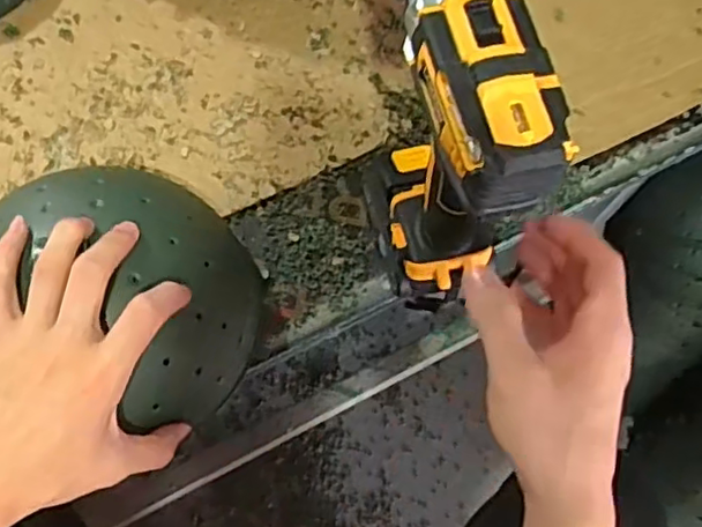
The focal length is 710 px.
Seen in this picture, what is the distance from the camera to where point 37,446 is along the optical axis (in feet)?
1.13

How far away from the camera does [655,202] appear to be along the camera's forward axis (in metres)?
1.07

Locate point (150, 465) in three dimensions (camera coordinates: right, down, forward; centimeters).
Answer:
(-11.9, 11.9, 40.4)

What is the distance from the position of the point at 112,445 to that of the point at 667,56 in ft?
1.85

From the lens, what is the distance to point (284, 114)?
0.58 metres

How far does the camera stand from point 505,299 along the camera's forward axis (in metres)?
0.36

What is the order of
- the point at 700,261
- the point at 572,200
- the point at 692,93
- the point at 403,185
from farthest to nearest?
the point at 700,261, the point at 692,93, the point at 572,200, the point at 403,185

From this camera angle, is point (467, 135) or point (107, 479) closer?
point (467, 135)

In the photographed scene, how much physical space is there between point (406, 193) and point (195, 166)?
0.17 m

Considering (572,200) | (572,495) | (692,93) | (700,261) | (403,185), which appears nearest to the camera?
(572,495)

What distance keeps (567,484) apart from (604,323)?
8.3 centimetres

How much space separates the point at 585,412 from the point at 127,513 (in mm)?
828

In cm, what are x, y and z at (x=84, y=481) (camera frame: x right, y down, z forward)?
(-14.4, 11.8, 36.6)

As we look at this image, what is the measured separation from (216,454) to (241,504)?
131 mm

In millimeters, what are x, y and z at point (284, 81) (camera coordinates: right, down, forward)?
(-56, -147, 594)

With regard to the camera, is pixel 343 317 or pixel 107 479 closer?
pixel 107 479

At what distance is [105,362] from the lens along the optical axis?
36.2cm

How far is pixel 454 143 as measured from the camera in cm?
35.0

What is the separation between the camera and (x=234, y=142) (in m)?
0.56

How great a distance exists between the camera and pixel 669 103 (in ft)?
2.09

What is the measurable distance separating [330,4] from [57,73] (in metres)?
0.24

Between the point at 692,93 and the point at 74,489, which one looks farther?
the point at 692,93

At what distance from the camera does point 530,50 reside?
360 mm
